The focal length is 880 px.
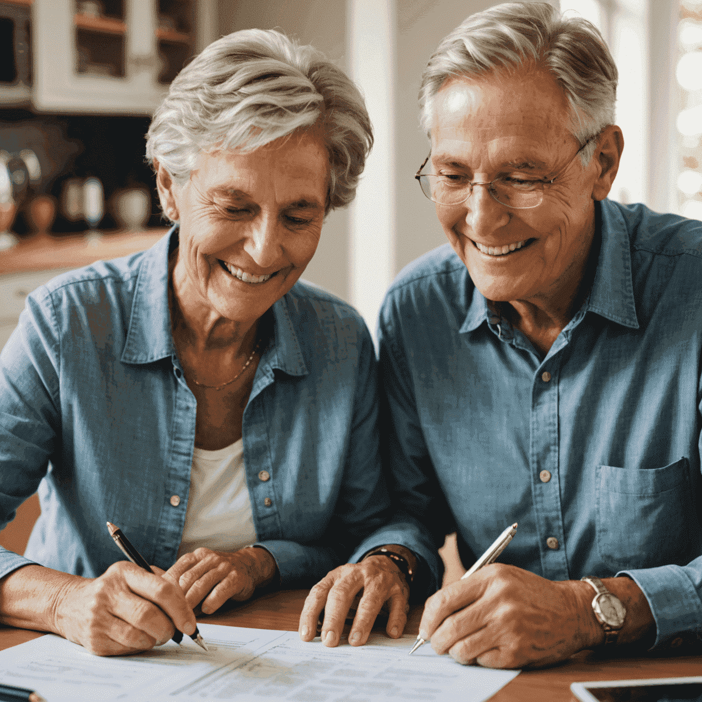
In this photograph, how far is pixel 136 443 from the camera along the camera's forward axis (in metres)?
1.30

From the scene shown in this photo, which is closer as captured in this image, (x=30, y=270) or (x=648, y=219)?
(x=648, y=219)

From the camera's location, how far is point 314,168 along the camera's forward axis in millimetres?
1270

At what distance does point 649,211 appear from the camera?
1.46 meters

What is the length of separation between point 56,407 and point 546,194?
2.54ft

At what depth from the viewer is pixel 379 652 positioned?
1.01 meters

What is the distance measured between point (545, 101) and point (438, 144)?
161 millimetres

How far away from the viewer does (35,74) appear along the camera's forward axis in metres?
3.89

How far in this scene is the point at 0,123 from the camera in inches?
163

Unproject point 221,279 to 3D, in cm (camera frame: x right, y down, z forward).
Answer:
(-20, -11, 132)

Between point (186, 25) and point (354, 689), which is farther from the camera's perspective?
point (186, 25)

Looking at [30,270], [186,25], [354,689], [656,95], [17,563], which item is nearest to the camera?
[354,689]

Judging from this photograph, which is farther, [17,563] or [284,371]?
[284,371]

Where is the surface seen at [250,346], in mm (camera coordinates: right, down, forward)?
(-167, -7, 1453)

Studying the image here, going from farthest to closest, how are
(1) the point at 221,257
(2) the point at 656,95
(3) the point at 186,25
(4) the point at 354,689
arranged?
(2) the point at 656,95, (3) the point at 186,25, (1) the point at 221,257, (4) the point at 354,689

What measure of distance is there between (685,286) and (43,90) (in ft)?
11.1

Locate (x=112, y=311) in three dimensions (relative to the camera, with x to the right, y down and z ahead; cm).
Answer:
(-37, -6, 134)

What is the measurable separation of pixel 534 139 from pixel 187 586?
759mm

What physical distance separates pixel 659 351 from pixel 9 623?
3.15ft

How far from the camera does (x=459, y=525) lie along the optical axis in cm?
143

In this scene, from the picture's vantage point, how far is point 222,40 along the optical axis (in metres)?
1.27

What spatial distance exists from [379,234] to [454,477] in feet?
9.83

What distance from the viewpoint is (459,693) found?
90 cm
